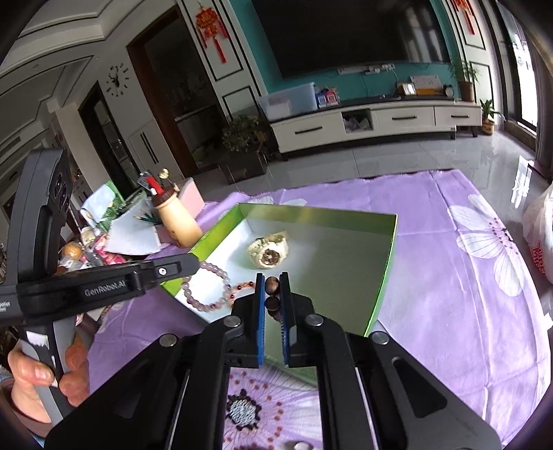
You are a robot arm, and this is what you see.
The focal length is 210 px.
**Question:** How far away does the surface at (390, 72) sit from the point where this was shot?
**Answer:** 133 cm

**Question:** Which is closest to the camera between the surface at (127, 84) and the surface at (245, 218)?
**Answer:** the surface at (245, 218)

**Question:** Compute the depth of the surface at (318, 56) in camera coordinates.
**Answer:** 140 cm

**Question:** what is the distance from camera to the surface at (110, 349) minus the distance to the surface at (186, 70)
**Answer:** -264 cm

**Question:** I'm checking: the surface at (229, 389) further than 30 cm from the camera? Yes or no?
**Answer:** no

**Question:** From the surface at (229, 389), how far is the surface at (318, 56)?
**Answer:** 210 cm

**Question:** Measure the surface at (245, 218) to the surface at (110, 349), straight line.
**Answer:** 40 cm

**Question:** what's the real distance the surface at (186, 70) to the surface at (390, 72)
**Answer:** 341 cm

